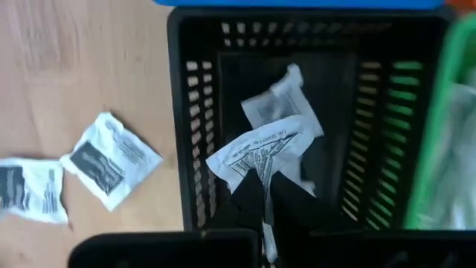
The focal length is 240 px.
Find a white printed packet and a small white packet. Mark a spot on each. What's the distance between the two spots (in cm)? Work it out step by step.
White printed packet: pixel (111, 160), depth ≈ 16.1 cm
Small white packet: pixel (30, 177), depth ≈ 16.4 cm
Difference across the image ≈ 5.9 cm
Depth difference = 16.4 - 16.1 = 0.3 cm
Straight-line distance = √(difference across the image² + depth difference²) = √(5.9² + 0.3²) = 5.9 cm
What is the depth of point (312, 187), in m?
0.168
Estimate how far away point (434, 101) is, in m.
0.099
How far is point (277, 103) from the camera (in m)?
0.144
